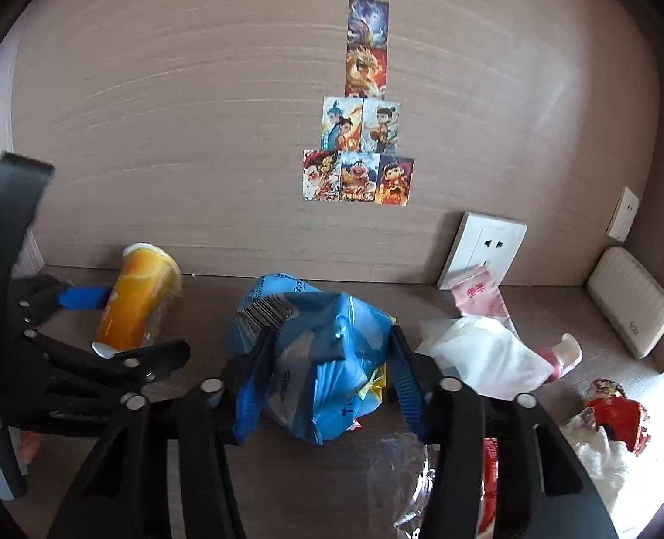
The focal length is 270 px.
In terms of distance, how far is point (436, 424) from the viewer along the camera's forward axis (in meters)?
0.068

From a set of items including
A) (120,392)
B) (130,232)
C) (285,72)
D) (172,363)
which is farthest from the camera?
(130,232)

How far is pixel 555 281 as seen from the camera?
0.283 metres

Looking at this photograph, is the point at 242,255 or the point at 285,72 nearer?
the point at 285,72

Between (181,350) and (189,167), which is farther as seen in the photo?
(189,167)

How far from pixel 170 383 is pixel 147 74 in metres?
0.226

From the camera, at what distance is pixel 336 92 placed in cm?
15.4

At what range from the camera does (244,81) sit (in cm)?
14.2

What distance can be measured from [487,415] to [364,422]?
96mm

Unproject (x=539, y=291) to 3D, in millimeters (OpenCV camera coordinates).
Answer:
(272, 29, 274)

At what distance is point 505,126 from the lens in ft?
0.544

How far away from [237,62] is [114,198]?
0.530 ft

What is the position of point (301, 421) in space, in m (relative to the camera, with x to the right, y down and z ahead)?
(-0.012, 0.063, 0.098)

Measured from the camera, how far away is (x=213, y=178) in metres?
0.184

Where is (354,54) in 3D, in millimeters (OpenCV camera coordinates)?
(15, -144, 137)

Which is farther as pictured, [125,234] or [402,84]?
[125,234]

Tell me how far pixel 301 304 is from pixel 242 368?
0.139 feet

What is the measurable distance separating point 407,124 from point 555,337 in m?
0.264

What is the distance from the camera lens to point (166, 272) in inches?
7.66

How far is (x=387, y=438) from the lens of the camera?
13.6 cm

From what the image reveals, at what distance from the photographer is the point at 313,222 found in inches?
8.46

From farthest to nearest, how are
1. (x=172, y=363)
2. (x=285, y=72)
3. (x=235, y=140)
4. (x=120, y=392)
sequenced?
(x=235, y=140) → (x=285, y=72) → (x=172, y=363) → (x=120, y=392)

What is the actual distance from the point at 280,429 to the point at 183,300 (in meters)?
0.142
